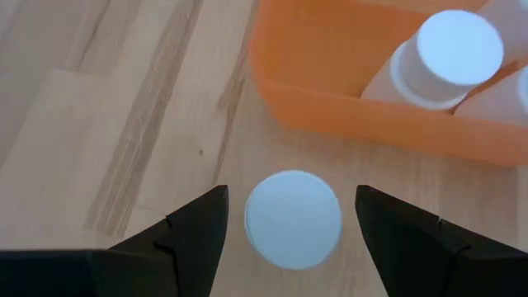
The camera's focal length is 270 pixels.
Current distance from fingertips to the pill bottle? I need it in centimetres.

1.1 cm

